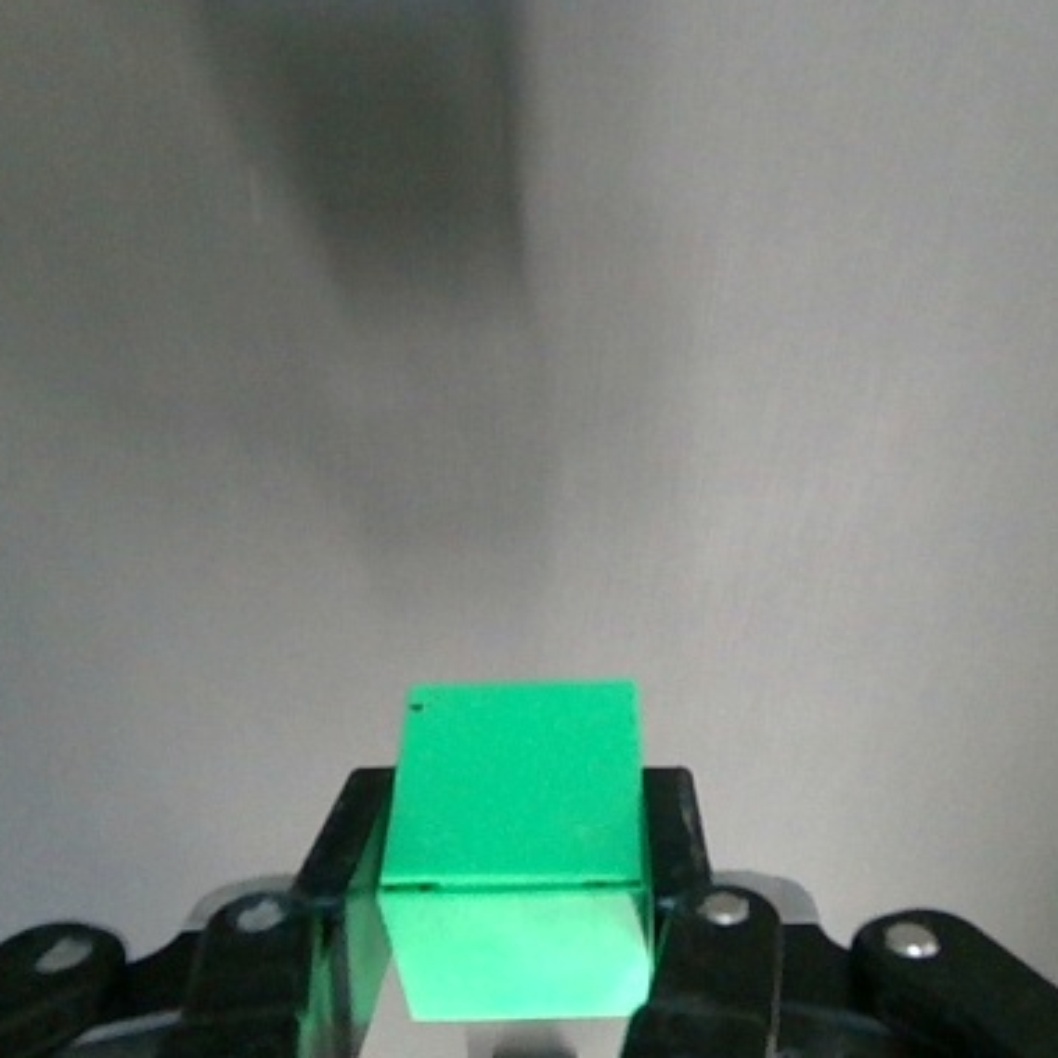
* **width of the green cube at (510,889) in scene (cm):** 3.2
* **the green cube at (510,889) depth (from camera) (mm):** 131
